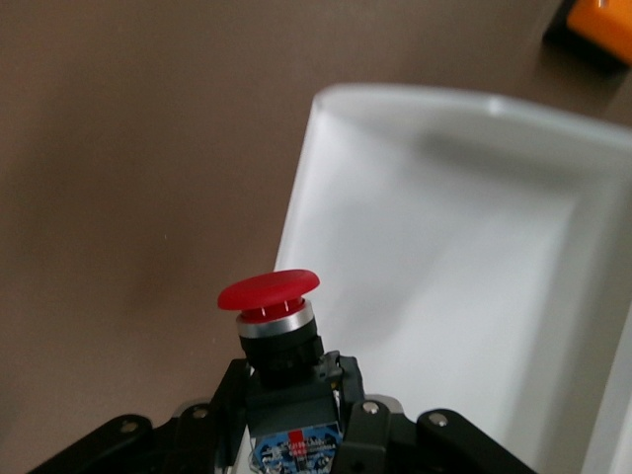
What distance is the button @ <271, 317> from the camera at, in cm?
13.5 centimeters

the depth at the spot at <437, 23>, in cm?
34.9 centimeters

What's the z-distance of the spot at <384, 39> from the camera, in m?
0.349 meters

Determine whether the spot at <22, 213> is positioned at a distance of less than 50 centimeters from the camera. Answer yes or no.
yes

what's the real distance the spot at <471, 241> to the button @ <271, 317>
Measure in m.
0.135 meters

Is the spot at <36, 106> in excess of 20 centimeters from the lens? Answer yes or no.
yes

